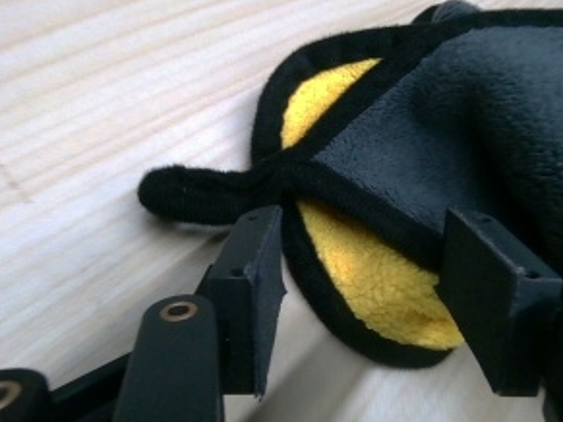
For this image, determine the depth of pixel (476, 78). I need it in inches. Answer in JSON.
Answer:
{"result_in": 4.1}
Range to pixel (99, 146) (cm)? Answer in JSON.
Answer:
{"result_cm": 12.9}
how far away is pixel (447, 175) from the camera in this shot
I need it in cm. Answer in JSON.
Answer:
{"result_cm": 10.6}
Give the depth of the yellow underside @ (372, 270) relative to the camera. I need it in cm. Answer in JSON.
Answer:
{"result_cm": 10.2}
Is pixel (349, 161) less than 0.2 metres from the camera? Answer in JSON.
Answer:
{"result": true}
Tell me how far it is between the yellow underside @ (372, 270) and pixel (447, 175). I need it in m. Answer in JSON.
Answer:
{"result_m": 0.032}
